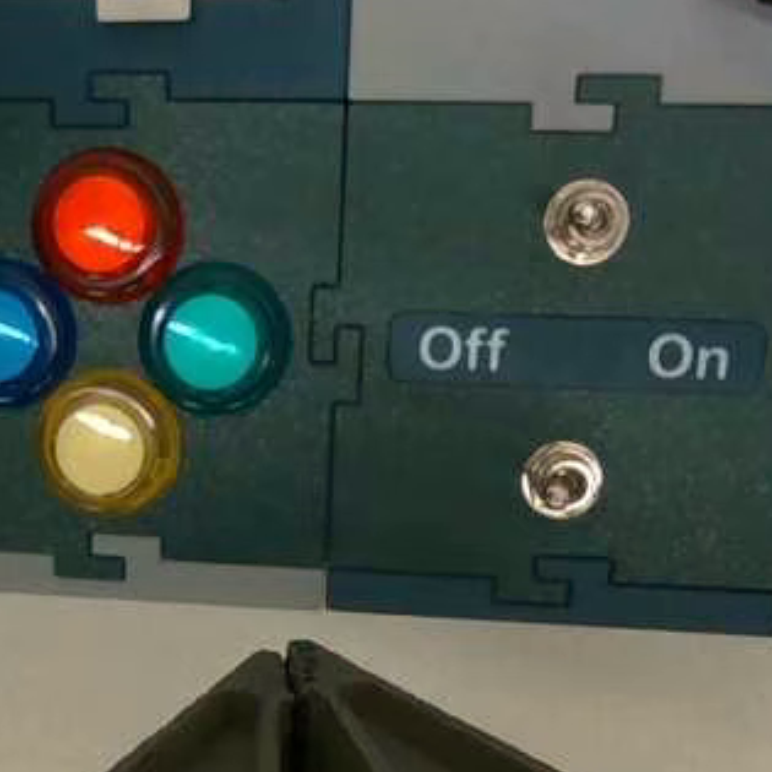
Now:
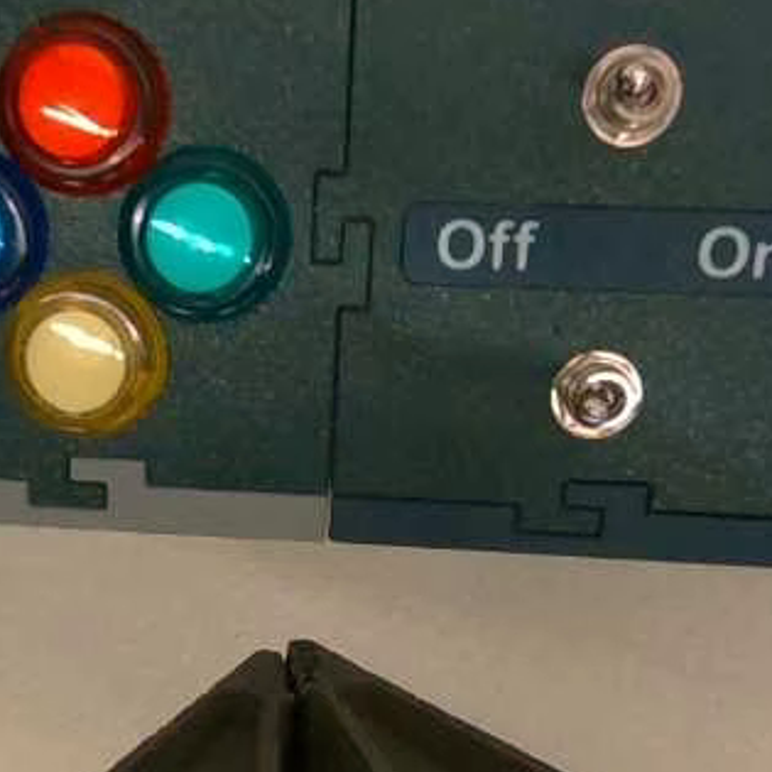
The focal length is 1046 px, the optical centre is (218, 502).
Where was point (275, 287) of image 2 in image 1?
[277, 385]
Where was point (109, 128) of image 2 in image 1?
[132, 246]
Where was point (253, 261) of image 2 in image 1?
[258, 361]
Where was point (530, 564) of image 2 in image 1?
[513, 631]
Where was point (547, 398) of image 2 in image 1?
[519, 482]
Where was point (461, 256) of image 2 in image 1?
[441, 357]
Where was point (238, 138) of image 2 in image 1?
[245, 255]
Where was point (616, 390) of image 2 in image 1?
[578, 476]
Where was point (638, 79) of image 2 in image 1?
[591, 208]
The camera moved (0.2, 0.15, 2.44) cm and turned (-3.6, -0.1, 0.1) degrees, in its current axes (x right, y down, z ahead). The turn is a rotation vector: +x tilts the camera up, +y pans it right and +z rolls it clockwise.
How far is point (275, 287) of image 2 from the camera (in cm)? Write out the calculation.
In image 1: (277, 385)
Lens distortion: small
Without the rotation = (277, 385) rotated by (3.6, 0.1, -0.1) degrees = (279, 318)
Disparity in y = 318 - 287 = 31 px
Pixels from centre = 318 - 502 = -184 px
Depth = (focal length * move down - pixels from centre * move ahead) / disparity = (1046 * 0.15 - (-184) * 2.44) / 31 = (156.9 - (-448.96)) / 31 = 605.86 / 31 = 19.5 cm
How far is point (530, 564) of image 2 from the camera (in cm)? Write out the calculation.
In image 1: (513, 631)
Lens distortion: small
Without the rotation = (513, 631) rotated by (3.6, 0.1, -0.1) degrees = (513, 564)
Disparity in x = 513 - 530 = -17 px
Pixels from centre = 513 - 218 = 295 px
Depth = (focal length * move right - pixels from centre * move ahead) / disparity = (1046 * 0.2 - 295 * 2.44) / (-17) = (209.2 - 719.8) / (-17) = -510.6 / (-17) = 30.0 cm
